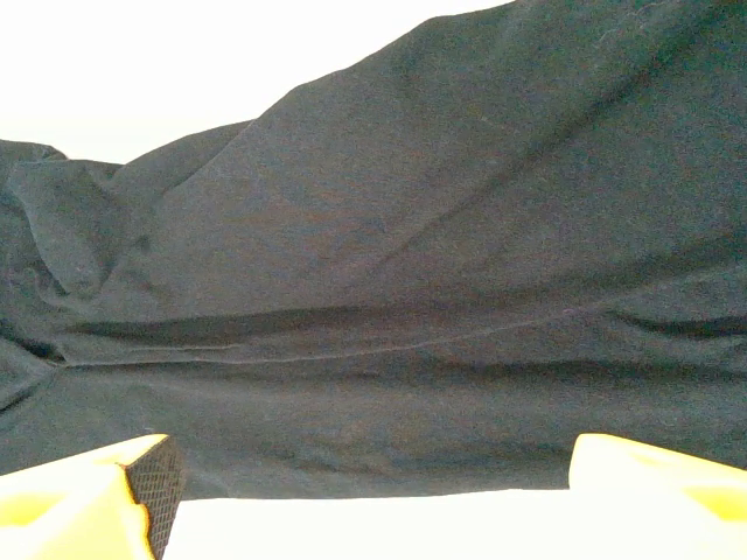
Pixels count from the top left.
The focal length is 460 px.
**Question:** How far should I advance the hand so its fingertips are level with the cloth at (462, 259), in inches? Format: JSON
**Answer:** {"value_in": 4.7}

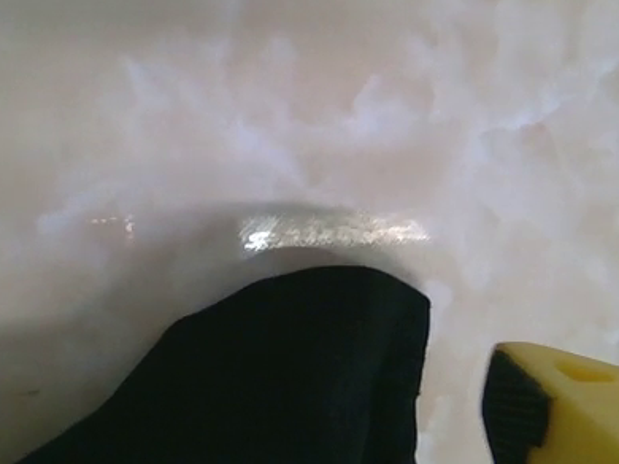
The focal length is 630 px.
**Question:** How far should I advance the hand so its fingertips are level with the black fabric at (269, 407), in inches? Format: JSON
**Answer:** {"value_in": 0.8}

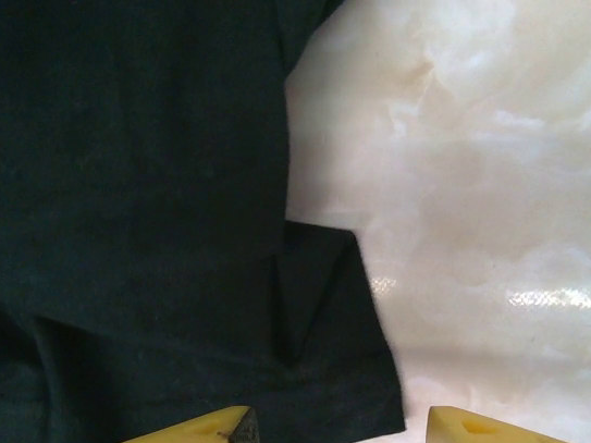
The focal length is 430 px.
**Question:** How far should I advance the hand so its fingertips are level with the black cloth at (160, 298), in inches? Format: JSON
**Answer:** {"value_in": 1.9}

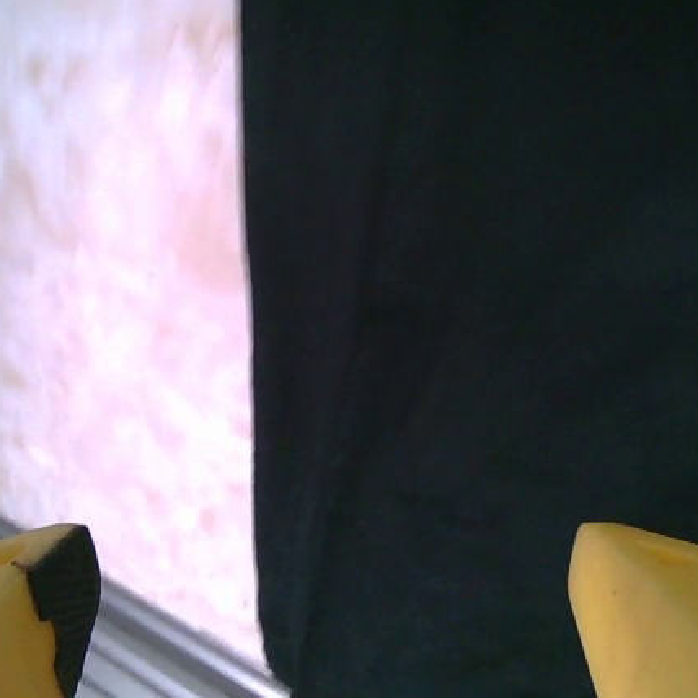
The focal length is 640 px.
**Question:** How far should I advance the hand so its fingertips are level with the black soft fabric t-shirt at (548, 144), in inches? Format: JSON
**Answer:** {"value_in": 4.3}

